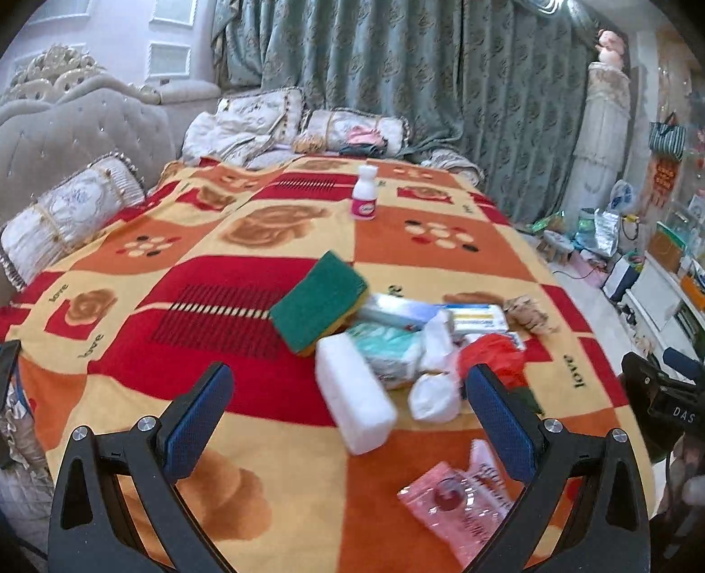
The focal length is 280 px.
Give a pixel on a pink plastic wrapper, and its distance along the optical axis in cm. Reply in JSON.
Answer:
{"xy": [457, 496], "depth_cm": 14.9}

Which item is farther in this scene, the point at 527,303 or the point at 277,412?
the point at 527,303

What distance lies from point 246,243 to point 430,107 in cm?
177.1

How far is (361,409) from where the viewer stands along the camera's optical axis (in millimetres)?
171

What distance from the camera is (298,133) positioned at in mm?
1581

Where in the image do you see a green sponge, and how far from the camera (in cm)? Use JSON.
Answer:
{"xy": [318, 301], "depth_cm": 26.8}

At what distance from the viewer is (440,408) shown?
0.662ft

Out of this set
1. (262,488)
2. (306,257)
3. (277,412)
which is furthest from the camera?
(306,257)

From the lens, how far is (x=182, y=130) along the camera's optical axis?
1.25 meters

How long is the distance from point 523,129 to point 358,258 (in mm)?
2198

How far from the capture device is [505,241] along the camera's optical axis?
0.55 meters

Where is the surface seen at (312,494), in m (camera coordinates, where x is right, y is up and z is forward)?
(-0.030, -0.154, 0.163)

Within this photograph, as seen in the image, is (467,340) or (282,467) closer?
(282,467)

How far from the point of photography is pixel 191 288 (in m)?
0.34

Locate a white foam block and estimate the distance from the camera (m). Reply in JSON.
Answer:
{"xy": [354, 392], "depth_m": 0.181}

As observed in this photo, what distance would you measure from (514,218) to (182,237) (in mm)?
2460

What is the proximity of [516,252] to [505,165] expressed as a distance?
1.86m

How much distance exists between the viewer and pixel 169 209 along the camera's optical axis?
24.70 inches

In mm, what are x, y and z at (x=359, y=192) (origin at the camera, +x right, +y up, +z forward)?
(15, 183, 525)

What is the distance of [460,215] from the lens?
64.2 centimetres

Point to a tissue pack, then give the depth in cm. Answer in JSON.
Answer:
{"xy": [390, 352], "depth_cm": 23.4}

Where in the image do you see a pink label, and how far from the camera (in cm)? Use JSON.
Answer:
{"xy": [364, 209], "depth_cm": 53.7}

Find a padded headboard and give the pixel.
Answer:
(74, 129)
